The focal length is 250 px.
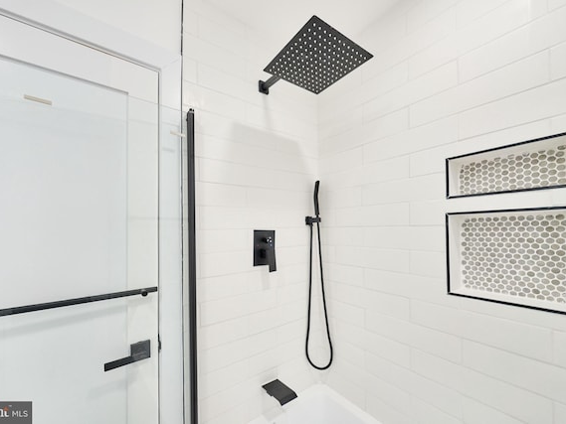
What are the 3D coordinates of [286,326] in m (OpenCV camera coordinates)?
(0.02, 0.71, 1.55)

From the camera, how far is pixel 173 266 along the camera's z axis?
3.62 ft

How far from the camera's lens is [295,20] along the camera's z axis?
1.44 meters

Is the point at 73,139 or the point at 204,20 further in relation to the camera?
the point at 204,20

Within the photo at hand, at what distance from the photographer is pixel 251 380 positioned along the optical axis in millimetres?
1377

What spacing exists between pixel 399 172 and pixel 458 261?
0.49 meters

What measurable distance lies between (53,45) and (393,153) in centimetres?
151

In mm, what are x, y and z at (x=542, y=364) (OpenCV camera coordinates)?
(911, 538, 887)

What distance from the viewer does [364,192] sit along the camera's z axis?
4.79ft

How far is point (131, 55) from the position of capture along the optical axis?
42.7 inches

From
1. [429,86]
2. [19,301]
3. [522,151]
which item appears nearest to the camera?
[19,301]

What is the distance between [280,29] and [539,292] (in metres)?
1.78

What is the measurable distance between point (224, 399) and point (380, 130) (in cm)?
164

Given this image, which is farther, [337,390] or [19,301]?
[337,390]

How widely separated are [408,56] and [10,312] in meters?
1.93

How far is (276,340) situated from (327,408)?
566 millimetres

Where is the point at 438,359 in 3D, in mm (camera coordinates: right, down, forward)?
(708, 677, 1149)

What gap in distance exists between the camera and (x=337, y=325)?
63.6 inches

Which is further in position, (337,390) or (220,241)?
(337,390)

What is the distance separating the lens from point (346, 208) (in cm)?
156

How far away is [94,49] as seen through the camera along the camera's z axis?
968 mm

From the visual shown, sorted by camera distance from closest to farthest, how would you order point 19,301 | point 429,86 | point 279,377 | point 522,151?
point 19,301 < point 522,151 < point 429,86 < point 279,377

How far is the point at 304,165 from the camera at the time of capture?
1.69 metres
